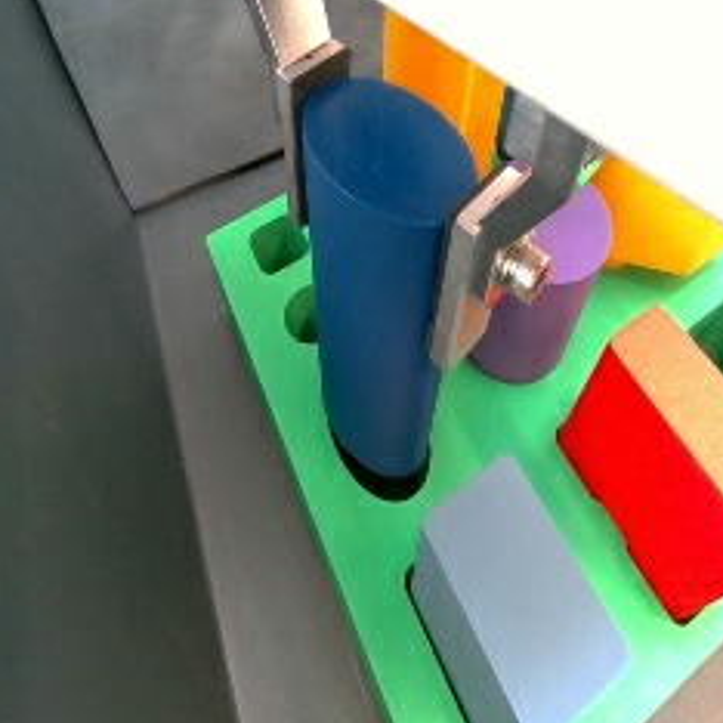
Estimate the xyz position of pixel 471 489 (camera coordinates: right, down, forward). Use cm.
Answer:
(3.1, 2.7, 13.9)

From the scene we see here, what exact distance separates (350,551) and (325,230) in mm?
93

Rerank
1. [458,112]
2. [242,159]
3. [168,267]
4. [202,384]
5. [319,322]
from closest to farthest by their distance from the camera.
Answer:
[319,322], [458,112], [202,384], [168,267], [242,159]

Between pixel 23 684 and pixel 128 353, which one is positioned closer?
pixel 23 684

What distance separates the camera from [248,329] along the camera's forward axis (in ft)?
0.749

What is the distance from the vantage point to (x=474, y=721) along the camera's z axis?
0.512ft

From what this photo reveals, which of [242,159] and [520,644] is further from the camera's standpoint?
[242,159]

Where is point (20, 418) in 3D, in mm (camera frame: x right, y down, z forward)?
(-117, 15, 161)

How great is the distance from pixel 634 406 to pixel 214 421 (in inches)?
7.90

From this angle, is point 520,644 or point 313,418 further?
point 313,418

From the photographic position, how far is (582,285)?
17.6 cm

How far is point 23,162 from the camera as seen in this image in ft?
0.738

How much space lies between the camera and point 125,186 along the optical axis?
32.8 cm

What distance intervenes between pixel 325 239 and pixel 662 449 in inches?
4.54

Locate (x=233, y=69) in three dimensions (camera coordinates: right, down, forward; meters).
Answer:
(-0.090, -0.153, 0.335)

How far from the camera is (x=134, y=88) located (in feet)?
1.044

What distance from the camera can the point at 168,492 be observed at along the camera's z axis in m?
0.231

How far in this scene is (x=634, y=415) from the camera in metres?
0.158

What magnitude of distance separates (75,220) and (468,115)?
0.667 feet

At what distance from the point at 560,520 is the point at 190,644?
154 mm

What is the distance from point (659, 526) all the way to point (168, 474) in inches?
8.25

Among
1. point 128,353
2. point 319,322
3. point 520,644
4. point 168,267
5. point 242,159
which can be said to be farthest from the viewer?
point 242,159

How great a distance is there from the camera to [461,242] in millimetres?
115
